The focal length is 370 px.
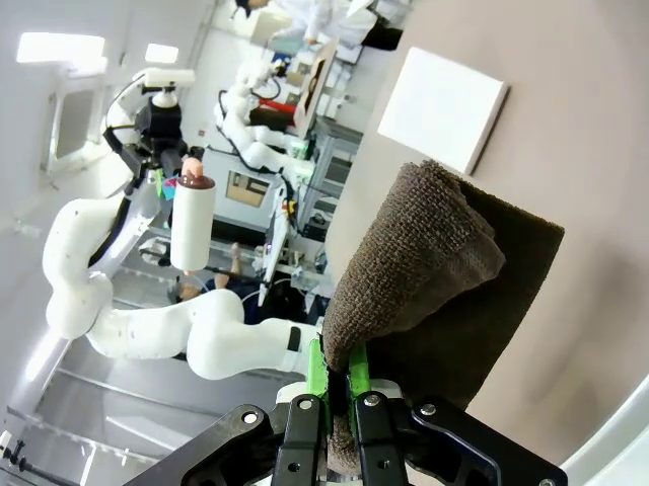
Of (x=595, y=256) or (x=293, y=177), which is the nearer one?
(x=595, y=256)

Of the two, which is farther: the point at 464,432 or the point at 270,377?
the point at 270,377

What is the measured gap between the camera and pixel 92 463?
2104 millimetres

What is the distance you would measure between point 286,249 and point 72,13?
2.267 m

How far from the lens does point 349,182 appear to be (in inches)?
32.27

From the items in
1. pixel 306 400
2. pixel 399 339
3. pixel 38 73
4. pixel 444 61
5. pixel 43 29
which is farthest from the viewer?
pixel 38 73

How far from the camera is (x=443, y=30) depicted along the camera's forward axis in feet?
1.639

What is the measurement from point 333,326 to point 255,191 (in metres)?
2.966

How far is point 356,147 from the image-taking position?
7.245 feet

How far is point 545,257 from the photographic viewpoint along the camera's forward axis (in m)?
0.154

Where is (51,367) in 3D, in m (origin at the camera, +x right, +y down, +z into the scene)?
(-2.387, 1.017, 2.502)

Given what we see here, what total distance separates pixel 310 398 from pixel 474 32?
1.601 ft

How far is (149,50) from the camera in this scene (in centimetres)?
316.9

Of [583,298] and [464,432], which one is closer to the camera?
[464,432]

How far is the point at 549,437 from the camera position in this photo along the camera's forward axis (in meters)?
0.187

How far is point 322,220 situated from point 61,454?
267.2cm

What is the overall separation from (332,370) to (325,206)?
206.8 cm

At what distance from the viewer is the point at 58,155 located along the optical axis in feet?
7.189

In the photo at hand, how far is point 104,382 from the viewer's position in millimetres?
2824

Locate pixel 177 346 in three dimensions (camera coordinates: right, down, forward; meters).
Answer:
(-0.295, 0.194, 0.693)

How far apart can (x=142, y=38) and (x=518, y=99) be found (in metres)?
3.790

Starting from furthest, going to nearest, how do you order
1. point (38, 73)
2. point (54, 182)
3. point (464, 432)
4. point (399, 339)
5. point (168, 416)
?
point (168, 416) > point (54, 182) > point (38, 73) > point (399, 339) > point (464, 432)

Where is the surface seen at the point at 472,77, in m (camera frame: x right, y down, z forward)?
(0.155, -0.183, 0.341)
